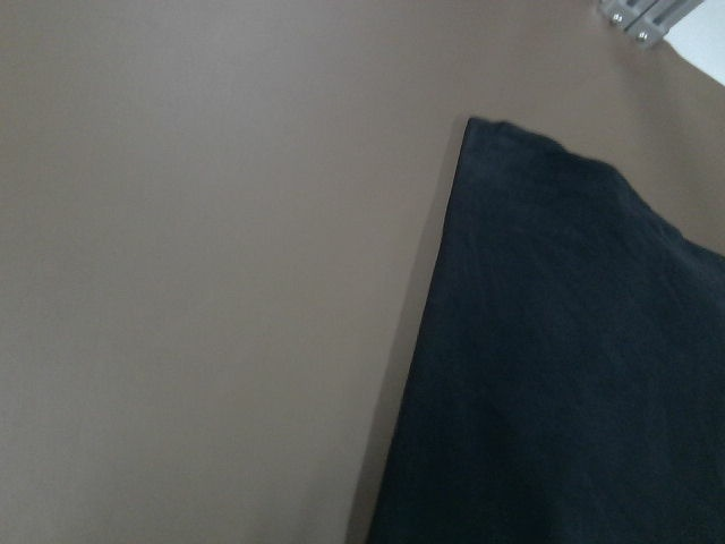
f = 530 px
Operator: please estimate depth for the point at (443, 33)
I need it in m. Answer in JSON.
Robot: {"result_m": 0.459}
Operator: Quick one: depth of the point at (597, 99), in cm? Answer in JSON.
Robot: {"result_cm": 48.7}
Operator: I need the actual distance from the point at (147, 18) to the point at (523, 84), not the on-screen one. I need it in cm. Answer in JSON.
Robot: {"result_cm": 30.7}
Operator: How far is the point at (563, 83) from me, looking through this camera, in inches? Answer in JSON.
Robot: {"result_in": 18.8}
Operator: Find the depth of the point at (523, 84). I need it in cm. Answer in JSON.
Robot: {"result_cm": 46.3}
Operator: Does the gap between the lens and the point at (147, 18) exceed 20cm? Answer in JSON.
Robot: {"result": true}
